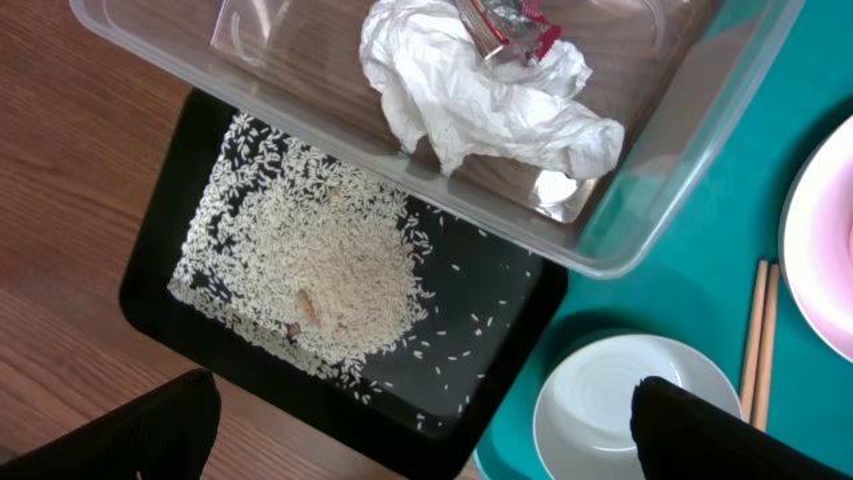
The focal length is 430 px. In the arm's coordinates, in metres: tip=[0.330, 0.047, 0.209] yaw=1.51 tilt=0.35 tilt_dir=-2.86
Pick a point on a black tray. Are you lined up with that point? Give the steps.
Black tray: at (424, 452)
Going straight down, the gripper lands at: (465, 251)
Offset right in the picture ≈ -0.027 m
Offset up in the picture ≈ -0.152 m
Picture right, in the arm's axes = (cos(yaw), sin(yaw)) = (cos(1.51), sin(1.51)) = (0.061, 0.998)
Picture up, in the arm's axes = (-sin(yaw), cos(yaw)) = (-0.998, 0.061)
Move = offset right * picture right + offset up * picture up = -0.027 * (0.061, 0.998) + (-0.152) * (-0.998, 0.061) = (0.150, -0.036) m
Target = tip + move = (0.330, 0.047) + (0.150, -0.036) = (0.480, 0.011) m
Length of the move = sqrt(0.150^2 + (-0.036)^2) = 0.154 m
Lined up (within 0.02 m)? 0.154 >= 0.02, so no
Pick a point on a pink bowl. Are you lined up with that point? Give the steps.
Pink bowl: at (816, 247)
Going straight down, the gripper lands at: (465, 251)
Offset right in the picture ≈ 0.215 m
Offset up in the picture ≈ 0.013 m
Picture right, in the arm's axes = (cos(yaw), sin(yaw)) = (cos(1.51), sin(1.51)) = (0.061, 0.998)
Picture up, in the arm's axes = (-sin(yaw), cos(yaw)) = (-0.998, 0.061)
Move = offset right * picture right + offset up * picture up = 0.215 * (0.061, 0.998) + 0.013 * (-0.998, 0.061) = (0.000, 0.215) m
Target = tip + move = (0.330, 0.047) + (0.000, 0.215) = (0.330, 0.262) m
Length of the move = sqrt(0.000^2 + 0.215^2) = 0.215 m
Lined up (within 0.02 m)? 0.215 >= 0.02, so no
